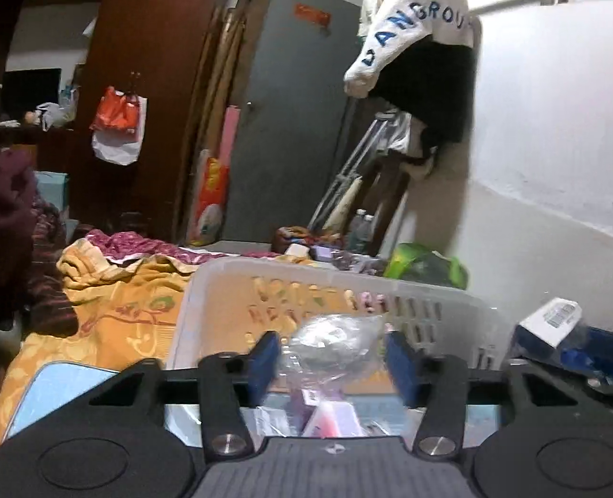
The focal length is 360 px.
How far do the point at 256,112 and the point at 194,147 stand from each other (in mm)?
508

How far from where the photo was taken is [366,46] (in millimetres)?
1000

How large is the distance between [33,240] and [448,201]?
132.8 centimetres

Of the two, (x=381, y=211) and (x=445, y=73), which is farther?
(x=381, y=211)

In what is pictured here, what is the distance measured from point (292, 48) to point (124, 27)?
1198 mm

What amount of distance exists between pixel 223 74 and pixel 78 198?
4.357ft

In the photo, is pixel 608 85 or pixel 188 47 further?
pixel 188 47

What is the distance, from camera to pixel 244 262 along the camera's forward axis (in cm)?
28.4

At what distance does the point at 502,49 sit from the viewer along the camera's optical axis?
96.9 centimetres

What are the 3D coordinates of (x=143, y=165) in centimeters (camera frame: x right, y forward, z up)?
(-104.5, 203.8, 53.3)

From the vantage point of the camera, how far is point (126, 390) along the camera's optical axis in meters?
0.083

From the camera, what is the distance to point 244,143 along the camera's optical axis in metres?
2.457

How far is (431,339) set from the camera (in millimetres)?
325

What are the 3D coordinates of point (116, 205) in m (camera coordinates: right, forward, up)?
(-1.257, 2.082, 0.290)

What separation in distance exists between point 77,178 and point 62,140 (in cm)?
29.3

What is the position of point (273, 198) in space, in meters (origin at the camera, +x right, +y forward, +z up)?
(-0.254, 2.645, 0.380)

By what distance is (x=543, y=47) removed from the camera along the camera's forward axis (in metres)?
0.786

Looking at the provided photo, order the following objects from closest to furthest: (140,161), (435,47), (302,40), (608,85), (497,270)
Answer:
(608,85) → (497,270) → (435,47) → (140,161) → (302,40)

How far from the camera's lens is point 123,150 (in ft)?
6.336

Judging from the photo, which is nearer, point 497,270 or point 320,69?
point 497,270

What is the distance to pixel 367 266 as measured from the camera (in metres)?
1.355

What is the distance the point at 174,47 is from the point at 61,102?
99.0 cm

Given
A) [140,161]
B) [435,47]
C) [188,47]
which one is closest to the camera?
[435,47]
